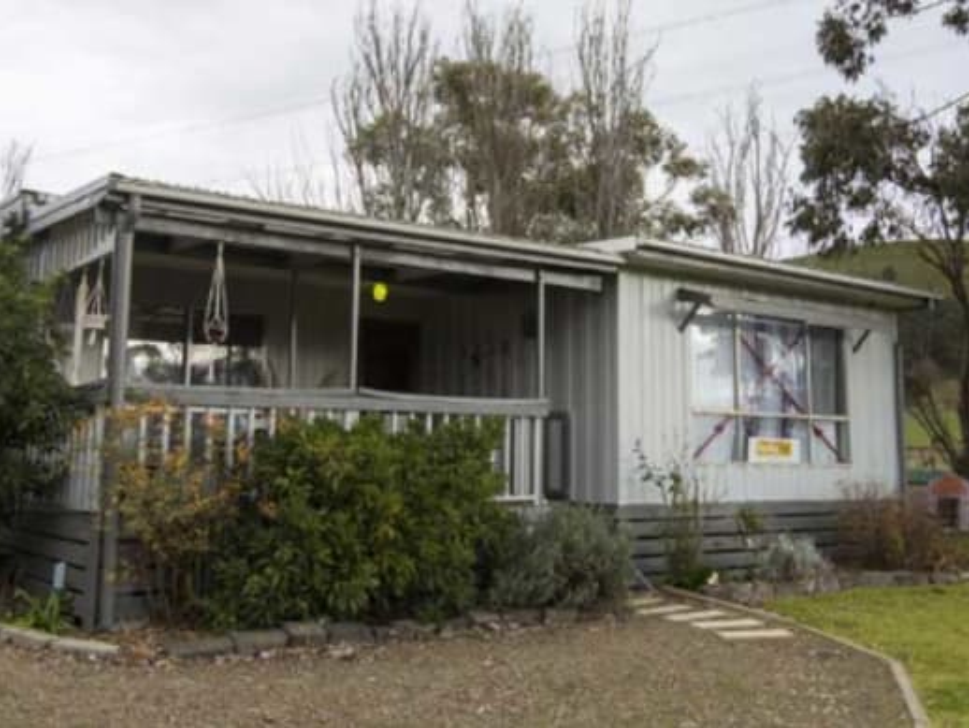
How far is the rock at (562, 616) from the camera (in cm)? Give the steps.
Edges: (542, 617), (577, 618)
True size: about 25.3 cm
Size in the image = sqrt((577 - 542)^2 + (618 - 617)^2) = 35 px
Focal length: about 1020 px
Distance = focal length * true size / size in the image = 1020 * 25.3 / 35 = 737.3 cm
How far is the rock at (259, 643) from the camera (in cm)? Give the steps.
Edges: (234, 644), (287, 638)
True size: about 33.0 cm
Size in the image = sqrt((287 - 234)^2 + (644 - 638)^2) = 53 px
Distance = focal length * true size / size in the image = 1020 * 33.0 / 53 = 635.1 cm
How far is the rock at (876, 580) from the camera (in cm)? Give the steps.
Edges: (857, 579), (895, 578)
True size: about 36.0 cm
Size in the image = sqrt((895 - 857)^2 + (579 - 578)^2) = 38 px
Distance = focal length * true size / size in the image = 1020 * 36.0 / 38 = 966.3 cm
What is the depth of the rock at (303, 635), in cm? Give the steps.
Edges: (287, 634), (327, 632)
True size: about 25.6 cm
Size in the image = sqrt((327 - 287)^2 + (634 - 632)^2) = 40 px
Distance = focal length * true size / size in the image = 1020 * 25.6 / 40 = 652.8 cm
